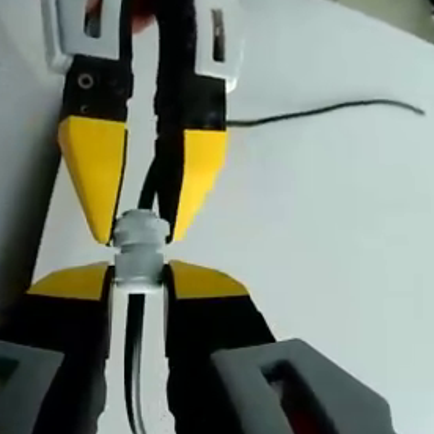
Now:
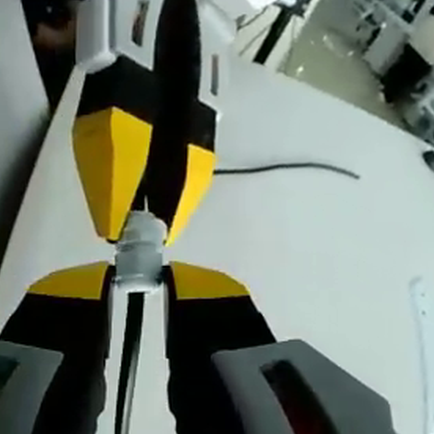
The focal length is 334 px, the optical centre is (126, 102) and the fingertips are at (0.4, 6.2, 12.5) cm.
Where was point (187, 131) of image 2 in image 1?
[183, 114]
